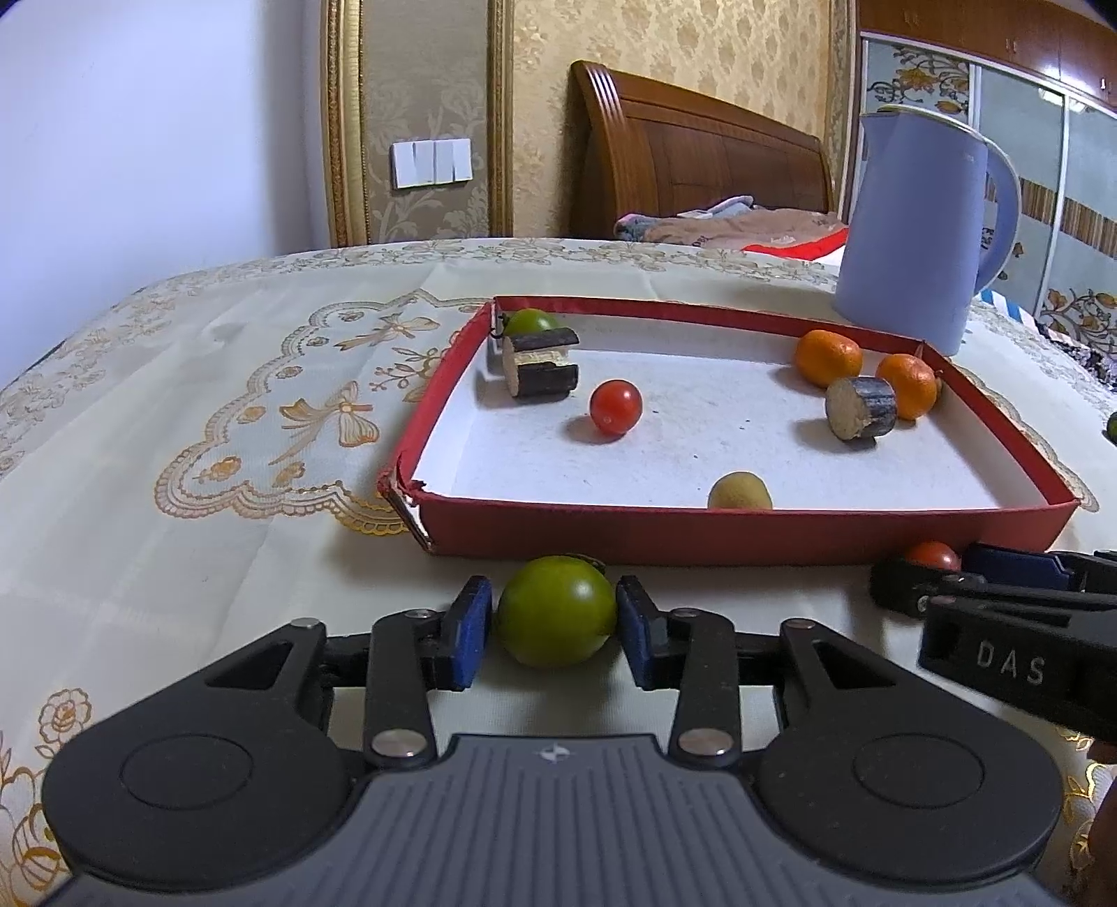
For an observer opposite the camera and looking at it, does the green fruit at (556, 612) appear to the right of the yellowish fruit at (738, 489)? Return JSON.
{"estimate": "yes"}
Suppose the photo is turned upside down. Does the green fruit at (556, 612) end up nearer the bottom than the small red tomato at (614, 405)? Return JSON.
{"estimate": "no"}
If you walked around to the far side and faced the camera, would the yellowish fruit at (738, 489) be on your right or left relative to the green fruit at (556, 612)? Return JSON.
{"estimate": "left"}
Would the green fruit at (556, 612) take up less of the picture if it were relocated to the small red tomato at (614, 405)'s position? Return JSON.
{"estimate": "yes"}
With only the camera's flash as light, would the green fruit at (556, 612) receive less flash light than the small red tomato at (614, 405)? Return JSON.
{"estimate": "no"}
